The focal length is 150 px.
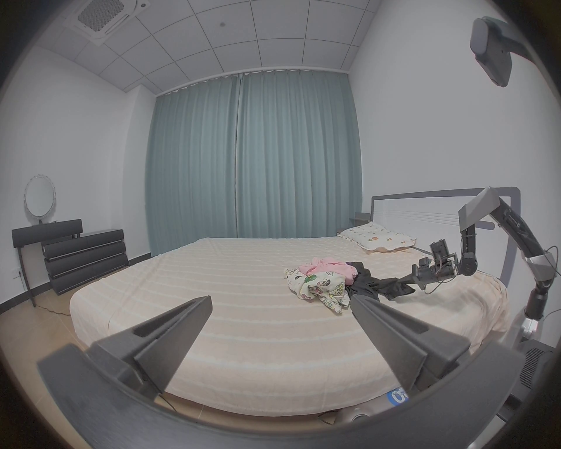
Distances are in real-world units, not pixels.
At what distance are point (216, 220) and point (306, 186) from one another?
1.287 m

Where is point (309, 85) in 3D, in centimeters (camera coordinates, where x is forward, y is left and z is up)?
(172.3, -44.3, 205.2)

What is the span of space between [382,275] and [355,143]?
6.148 ft

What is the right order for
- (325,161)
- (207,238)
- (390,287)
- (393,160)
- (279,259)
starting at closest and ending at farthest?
(390,287)
(279,259)
(393,160)
(207,238)
(325,161)

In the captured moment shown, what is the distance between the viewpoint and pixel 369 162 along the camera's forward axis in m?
1.623

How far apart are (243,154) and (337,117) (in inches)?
55.44

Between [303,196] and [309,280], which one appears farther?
[303,196]

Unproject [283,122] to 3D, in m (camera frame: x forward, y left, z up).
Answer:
(1.810, -0.058, 1.363)

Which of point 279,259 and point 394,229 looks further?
point 394,229

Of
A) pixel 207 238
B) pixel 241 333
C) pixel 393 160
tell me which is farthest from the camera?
pixel 207 238

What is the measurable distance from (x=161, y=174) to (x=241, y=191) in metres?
1.400

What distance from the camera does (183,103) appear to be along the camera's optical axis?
70.02 inches

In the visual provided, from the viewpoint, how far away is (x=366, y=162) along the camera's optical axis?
1699 millimetres

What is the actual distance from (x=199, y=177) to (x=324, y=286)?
211.7cm

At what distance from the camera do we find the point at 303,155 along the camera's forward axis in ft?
6.097

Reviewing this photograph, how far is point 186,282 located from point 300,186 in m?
1.655

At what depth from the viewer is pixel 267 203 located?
1946mm

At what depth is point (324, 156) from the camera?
1852 millimetres

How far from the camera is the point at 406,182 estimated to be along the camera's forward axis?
103.4cm

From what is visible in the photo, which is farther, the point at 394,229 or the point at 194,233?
the point at 194,233

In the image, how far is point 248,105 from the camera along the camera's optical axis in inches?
70.17

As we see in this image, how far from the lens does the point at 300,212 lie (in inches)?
76.72

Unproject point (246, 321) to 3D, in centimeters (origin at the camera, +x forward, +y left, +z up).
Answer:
(41.0, 10.2, -29.7)
